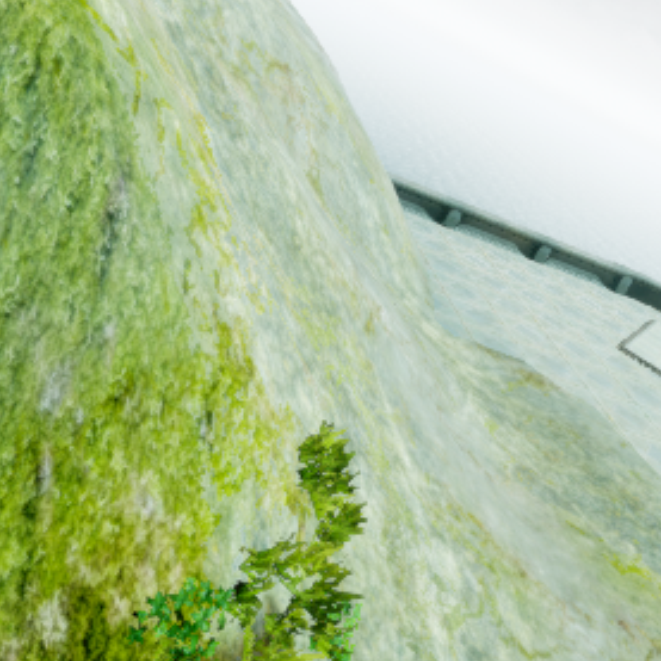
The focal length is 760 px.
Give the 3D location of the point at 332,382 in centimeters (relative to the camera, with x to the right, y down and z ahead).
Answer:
(7, 50, 789)

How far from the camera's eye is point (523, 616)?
8.52 m

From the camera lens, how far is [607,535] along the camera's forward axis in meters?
11.1

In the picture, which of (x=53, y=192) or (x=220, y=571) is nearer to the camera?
(x=53, y=192)

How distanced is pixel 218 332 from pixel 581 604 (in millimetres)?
6304

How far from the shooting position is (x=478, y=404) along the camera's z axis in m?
12.8

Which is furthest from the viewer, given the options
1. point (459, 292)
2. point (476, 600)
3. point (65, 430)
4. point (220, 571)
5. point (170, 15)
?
point (459, 292)

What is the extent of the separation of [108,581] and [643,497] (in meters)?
10.3

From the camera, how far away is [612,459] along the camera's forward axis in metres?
13.5

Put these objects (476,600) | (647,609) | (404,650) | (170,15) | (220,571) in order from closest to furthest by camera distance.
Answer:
(220,571)
(404,650)
(170,15)
(476,600)
(647,609)

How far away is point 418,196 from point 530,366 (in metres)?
9.37

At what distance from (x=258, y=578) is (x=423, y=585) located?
2.70m

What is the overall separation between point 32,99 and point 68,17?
1.87 ft

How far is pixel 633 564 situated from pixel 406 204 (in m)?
15.9

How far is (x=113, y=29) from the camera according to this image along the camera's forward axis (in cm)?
508

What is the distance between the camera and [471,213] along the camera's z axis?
2493 cm

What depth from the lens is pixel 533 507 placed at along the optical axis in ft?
35.6

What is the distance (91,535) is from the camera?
481cm

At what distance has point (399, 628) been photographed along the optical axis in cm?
708

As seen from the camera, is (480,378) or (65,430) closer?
(65,430)

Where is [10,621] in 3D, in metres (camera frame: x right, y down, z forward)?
(-1.66, 1.52, 4.47)

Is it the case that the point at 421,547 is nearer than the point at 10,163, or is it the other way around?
the point at 10,163

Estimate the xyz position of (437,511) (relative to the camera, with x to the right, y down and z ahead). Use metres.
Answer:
(1.26, 2.01, 8.80)
